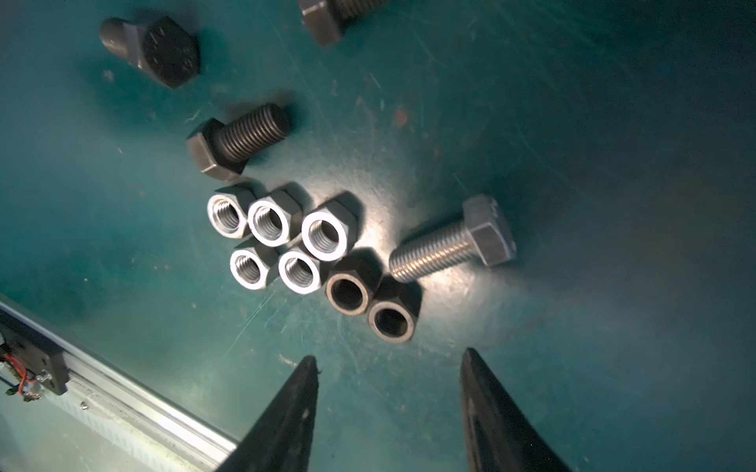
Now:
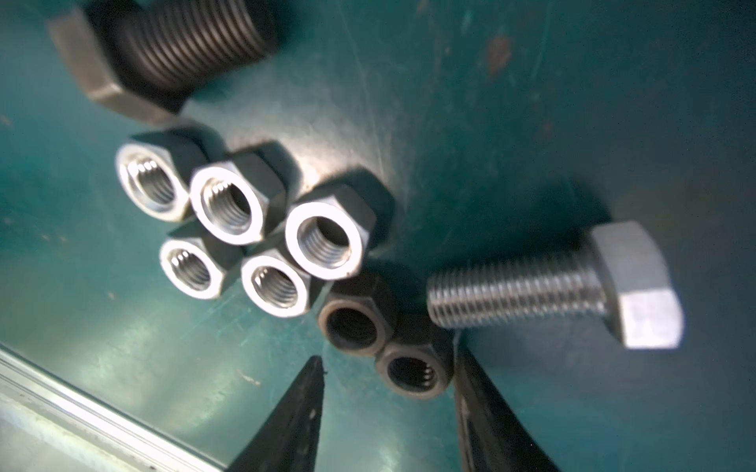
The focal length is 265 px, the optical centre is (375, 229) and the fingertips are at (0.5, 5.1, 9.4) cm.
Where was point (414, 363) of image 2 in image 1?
[391, 314]
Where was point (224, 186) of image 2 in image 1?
[267, 210]
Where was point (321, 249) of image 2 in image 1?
[323, 242]
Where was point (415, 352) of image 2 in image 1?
[389, 304]
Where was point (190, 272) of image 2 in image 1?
[246, 273]
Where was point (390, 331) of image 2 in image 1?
[370, 292]
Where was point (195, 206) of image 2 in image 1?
[250, 226]
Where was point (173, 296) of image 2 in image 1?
[235, 299]
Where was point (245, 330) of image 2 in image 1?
[283, 318]
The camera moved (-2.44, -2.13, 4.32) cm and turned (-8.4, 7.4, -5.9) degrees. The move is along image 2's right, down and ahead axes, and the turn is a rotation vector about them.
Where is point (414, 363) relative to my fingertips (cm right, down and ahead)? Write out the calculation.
In image 1: (391, 314)
Lens distortion: small
Without the rotation = (391, 314) rotated by (8.4, -7.4, 5.9) degrees = (350, 272)
Shift in y = 272 - 363 = -91 px
Pixels from centre = 272 - 229 = 43 px
Depth = (focal length * move down - pixels from centre * move ahead) / shift = (265 * (-2.13) - 43 * 4.32) / (-91) = (-564.45 - 185.76) / (-91) = -750.21 / (-91) = 8.2 cm
Right of the camera: about 1.2 cm
Down from the camera: about 3.9 cm
Offset = (right, down, depth) - fingertips = (1.2, 3.9, 8.2) - (0.5, 5.1, 9.4) = (0.7, -1.2, -1.2) cm
Between the fingers? maybe
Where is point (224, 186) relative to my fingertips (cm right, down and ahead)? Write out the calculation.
In image 1: (267, 210)
Lens distortion: small
Without the rotation = (267, 210) rotated by (8.4, -7.4, 5.9) degrees = (226, 154)
Shift in y = 154 - 186 = -32 px
Pixels from centre = 154 - 229 = -75 px
Depth = (focal length * move down - pixels from centre * move ahead) / shift = (265 * (-2.13) - (-75) * 4.32) / (-32) = (-564.45 - (-324)) / (-32) = -240.45 / (-32) = 7.5 cm
Right of the camera = (x - centre x) * depth / focal length = (224 - 375) * 7.5 / 265 = -4.3 cm
Down from the camera = (y - centre y) * depth / focal length = (186 - 229) * 7.5 / 265 = -1.2 cm
Offset = (right, down, depth) - fingertips = (-4.3, -1.2, 7.5) - (0.5, 5.1, 9.4) = (-4.8, -6.3, -1.9) cm
Between the fingers? no
